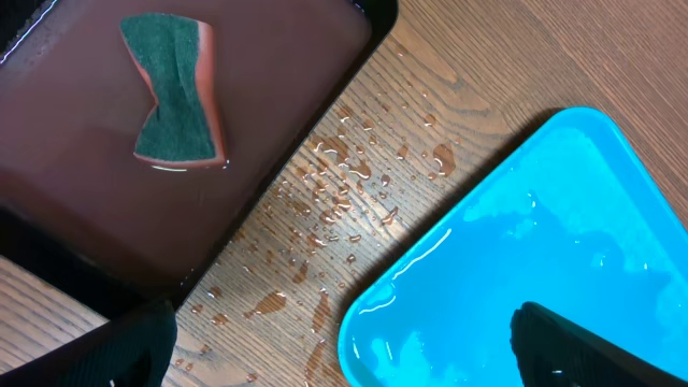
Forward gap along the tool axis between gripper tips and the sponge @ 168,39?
6.2 inches

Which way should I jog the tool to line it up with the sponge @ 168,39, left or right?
Left

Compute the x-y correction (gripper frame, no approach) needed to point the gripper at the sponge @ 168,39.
Left 4.2 inches; up 2.5 inches

